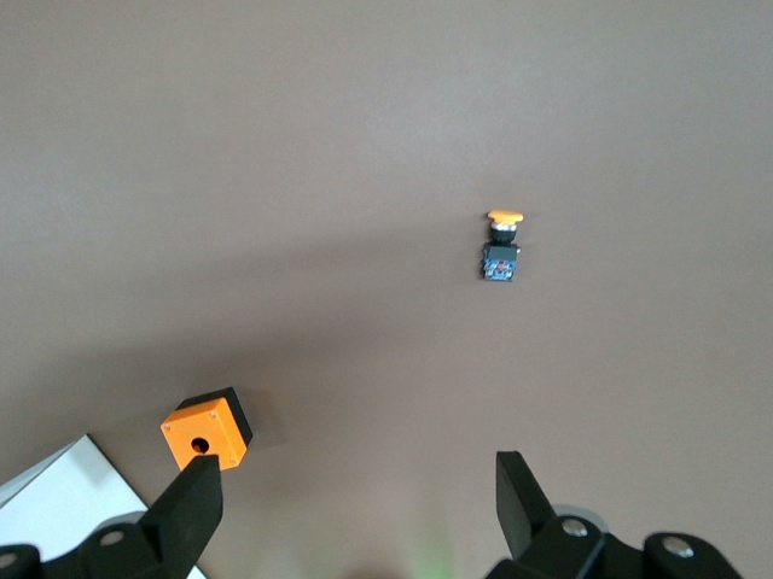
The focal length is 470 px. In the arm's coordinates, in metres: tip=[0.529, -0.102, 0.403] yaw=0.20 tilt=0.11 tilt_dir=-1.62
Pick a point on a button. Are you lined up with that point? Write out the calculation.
Button: at (500, 246)
Going straight down, the gripper lands at: (386, 265)
Error right in the image ≈ 0.130 m
Error up in the image ≈ 0.025 m
Image right, in the arm's axes = (cos(yaw), sin(yaw)) = (cos(0.20), sin(0.20)) = (0.980, 0.199)
Image up, in the arm's axes = (-sin(yaw), cos(yaw)) = (-0.199, 0.980)
Move = error right * image right + error up * image up = 0.130 * (0.980, 0.199) + 0.025 * (-0.199, 0.980) = (0.122, 0.050) m
Goal = tip + move = (0.529, -0.102) + (0.122, 0.050) = (0.651, -0.052) m
Distance to move = sqrt(0.122^2 + 0.050^2) = 0.132 m
Lined up (within 0.02 m)? 0.132 >= 0.02, so no
